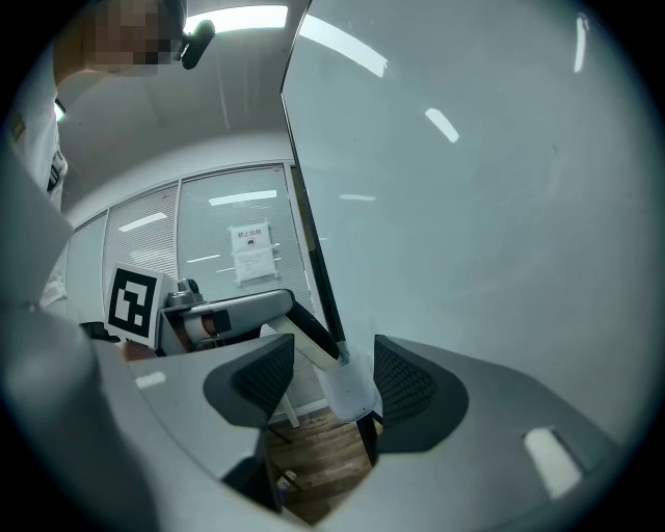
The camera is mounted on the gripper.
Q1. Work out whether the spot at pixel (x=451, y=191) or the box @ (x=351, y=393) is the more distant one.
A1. the box @ (x=351, y=393)

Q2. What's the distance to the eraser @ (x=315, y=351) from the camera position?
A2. 16.1 cm

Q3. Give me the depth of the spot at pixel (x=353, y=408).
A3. 16.4 cm

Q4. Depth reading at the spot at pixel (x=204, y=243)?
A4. 107.1 cm

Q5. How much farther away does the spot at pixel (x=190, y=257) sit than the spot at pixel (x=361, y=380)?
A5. 84.8 cm

